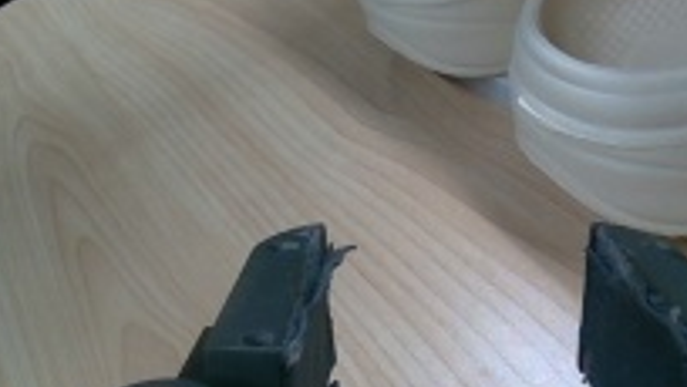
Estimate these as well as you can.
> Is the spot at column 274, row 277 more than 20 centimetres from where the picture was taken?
No.
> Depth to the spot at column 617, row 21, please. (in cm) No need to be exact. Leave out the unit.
22
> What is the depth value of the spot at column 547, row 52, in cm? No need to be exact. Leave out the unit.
19
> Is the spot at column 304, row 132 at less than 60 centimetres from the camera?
Yes.
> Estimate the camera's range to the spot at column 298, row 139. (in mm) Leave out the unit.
307
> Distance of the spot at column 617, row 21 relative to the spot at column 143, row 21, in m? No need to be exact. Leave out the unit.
0.28
